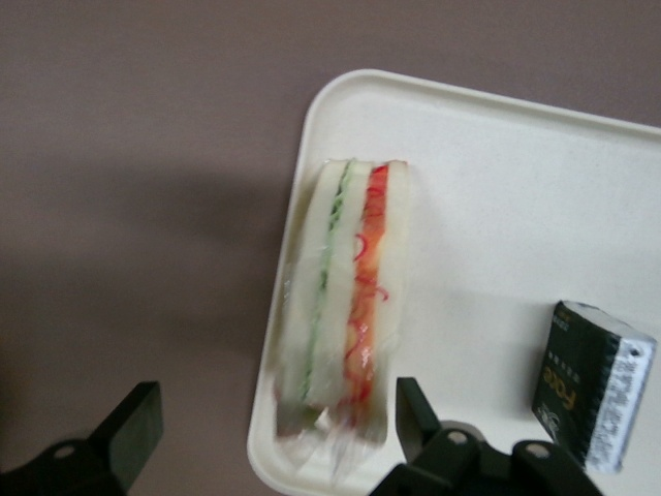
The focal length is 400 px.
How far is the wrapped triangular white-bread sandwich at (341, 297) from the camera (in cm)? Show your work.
Real span ≈ 13.5 cm
Opposite edges: (322, 445), (359, 161)
Span in pixels = √((359 - 322)² + (445 - 161)²) = 286 px
Depth = focal length × real span / span in pixels = 400 × 13.5 / 286 = 18.9 cm
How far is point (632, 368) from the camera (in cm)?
20.2
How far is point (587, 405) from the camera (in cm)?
21.2
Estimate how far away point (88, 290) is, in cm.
26.5
